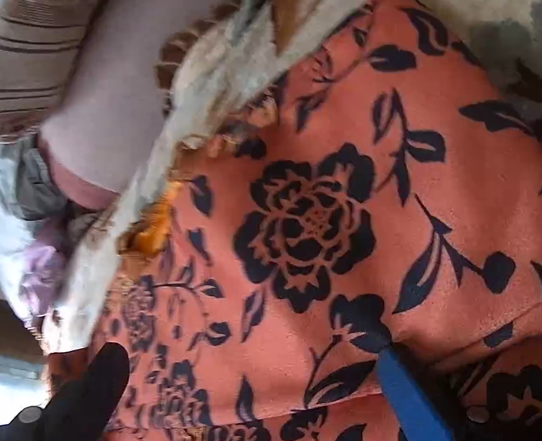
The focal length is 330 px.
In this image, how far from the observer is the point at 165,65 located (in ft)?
1.170

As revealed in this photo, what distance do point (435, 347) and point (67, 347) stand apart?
66.1 cm

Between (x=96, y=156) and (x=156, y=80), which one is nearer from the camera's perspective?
(x=156, y=80)

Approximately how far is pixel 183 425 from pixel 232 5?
0.374 m

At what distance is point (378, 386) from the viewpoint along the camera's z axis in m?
0.105

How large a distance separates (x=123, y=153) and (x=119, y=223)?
108 millimetres

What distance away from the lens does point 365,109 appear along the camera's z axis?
0.450ft

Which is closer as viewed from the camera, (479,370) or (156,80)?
(479,370)

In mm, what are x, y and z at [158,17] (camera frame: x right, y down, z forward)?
(-132, -253, 335)

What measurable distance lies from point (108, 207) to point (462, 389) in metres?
0.566

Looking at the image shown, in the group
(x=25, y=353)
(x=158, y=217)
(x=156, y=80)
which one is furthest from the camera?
(x=25, y=353)

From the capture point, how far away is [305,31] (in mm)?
227

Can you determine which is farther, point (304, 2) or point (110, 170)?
point (110, 170)

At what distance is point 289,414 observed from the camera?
13.1 cm

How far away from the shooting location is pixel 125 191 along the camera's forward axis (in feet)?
1.644

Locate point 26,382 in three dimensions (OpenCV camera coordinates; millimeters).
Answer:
(-930, 599, 901)

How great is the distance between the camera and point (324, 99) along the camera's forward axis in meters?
0.161

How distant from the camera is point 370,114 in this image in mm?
134

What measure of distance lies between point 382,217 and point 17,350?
140.4cm

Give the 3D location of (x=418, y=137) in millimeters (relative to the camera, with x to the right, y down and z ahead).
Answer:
(55, -31, 112)

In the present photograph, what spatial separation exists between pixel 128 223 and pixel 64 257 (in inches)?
11.05

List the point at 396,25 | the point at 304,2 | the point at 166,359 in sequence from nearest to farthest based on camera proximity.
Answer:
the point at 396,25, the point at 166,359, the point at 304,2

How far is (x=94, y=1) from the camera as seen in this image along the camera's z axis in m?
0.313
